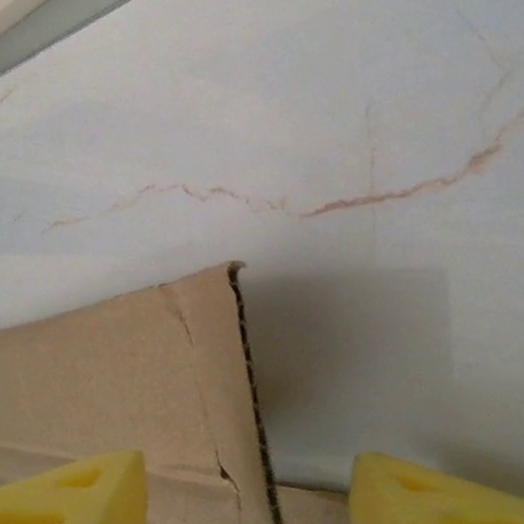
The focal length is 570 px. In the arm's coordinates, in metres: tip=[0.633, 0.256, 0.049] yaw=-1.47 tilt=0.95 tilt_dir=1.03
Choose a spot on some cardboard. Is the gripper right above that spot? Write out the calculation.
Cardboard: at (145, 370)
Where the gripper would land: (348, 450)
Offset right in the picture ≈ -0.076 m
Offset up in the picture ≈ 0.009 m
Picture right, in the arm's axes = (cos(yaw), sin(yaw)) = (cos(-1.47), sin(-1.47)) = (0.101, -0.995)
Picture up, in the arm's axes = (-sin(yaw), cos(yaw)) = (0.995, 0.101)
Move = offset right * picture right + offset up * picture up = -0.076 * (0.101, -0.995) + 0.009 * (0.995, 0.101) = (0.001, 0.077) m
New position = tip + move = (0.633, 0.256) + (0.001, 0.077) = (0.634, 0.333) m
Distance to move = sqrt(0.001^2 + 0.077^2) = 0.077 m
Lined up (within 0.02 m)? 0.077 >= 0.02, so no
